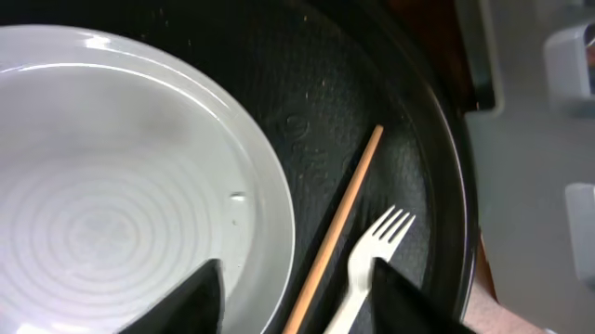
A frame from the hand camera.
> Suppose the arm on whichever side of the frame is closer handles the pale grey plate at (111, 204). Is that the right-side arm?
no
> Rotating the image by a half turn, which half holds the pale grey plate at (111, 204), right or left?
right
